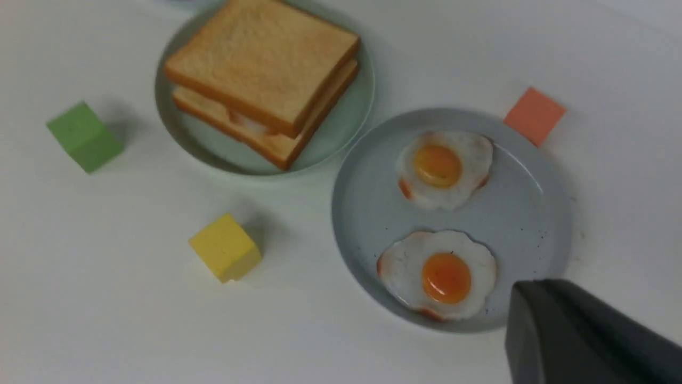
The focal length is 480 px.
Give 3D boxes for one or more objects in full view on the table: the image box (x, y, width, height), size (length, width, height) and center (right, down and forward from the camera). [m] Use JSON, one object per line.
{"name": "yellow cube", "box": [189, 214, 73, 69], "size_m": [0.039, 0.034, 0.035], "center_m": [-0.083, 0.046, 0.361]}
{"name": "green cube", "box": [47, 102, 76, 71], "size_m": [0.039, 0.035, 0.035], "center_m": [-0.204, -0.041, 0.399]}
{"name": "gray plate", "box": [331, 108, 241, 224], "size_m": [0.182, 0.178, 0.016], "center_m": [0.085, 0.015, 0.386]}

